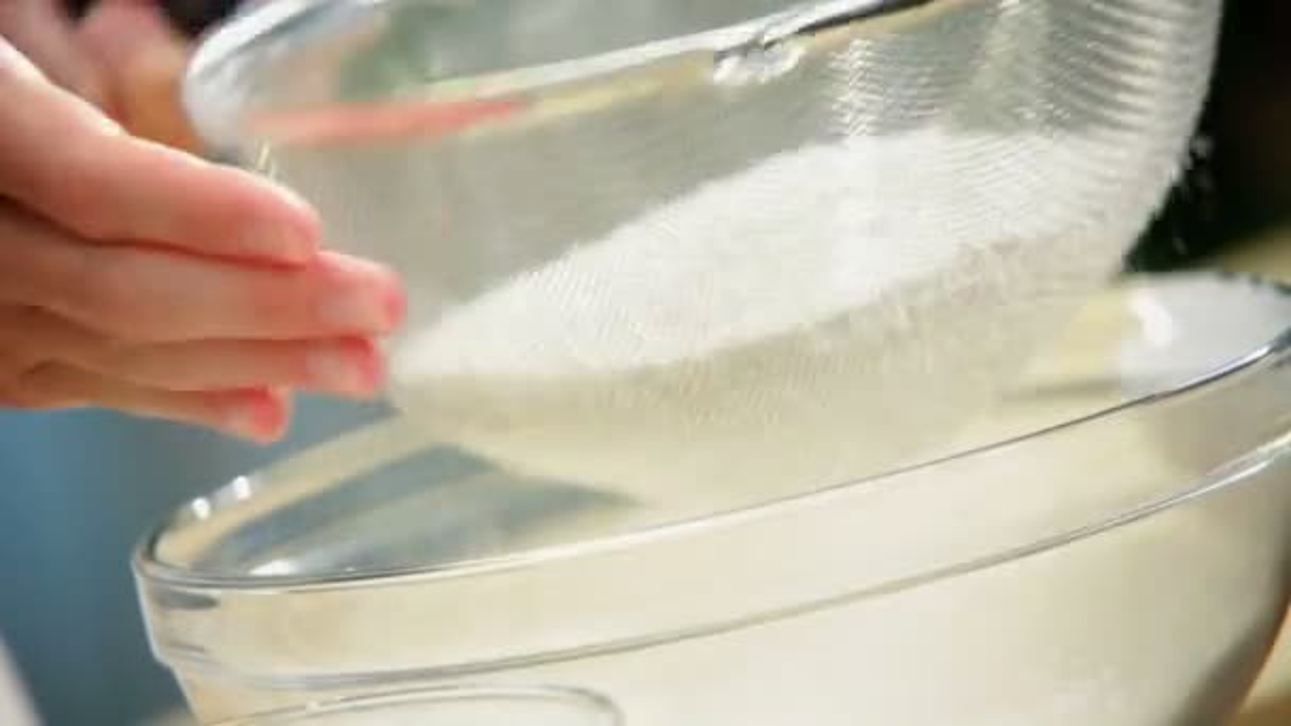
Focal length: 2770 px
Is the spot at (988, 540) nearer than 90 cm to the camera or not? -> yes
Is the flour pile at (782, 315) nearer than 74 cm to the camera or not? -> yes
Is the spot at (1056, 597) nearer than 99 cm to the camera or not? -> yes
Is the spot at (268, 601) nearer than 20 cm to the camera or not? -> no
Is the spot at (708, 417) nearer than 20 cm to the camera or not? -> no
